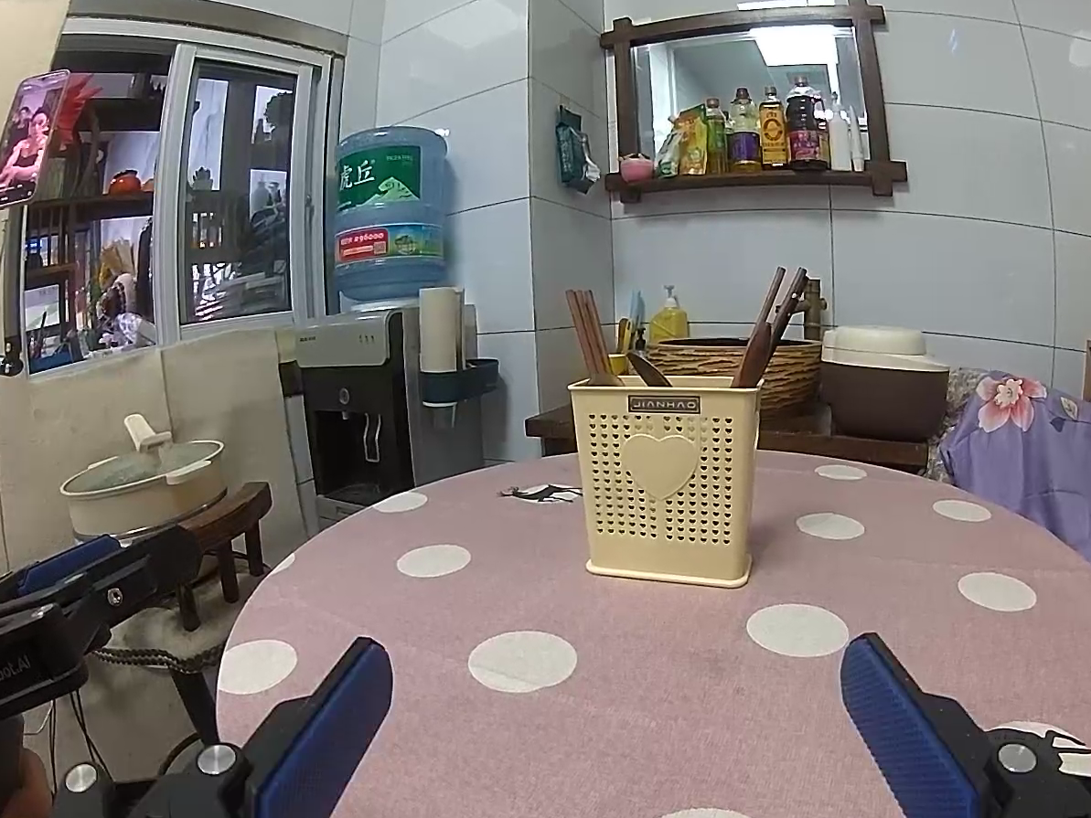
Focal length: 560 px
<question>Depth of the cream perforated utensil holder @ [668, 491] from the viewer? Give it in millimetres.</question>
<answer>419</answer>
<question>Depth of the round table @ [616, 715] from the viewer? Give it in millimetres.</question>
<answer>289</answer>
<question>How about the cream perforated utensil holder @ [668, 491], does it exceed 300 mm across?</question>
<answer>No.</answer>
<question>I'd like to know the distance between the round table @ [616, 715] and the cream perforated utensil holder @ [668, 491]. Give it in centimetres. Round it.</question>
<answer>18</answer>
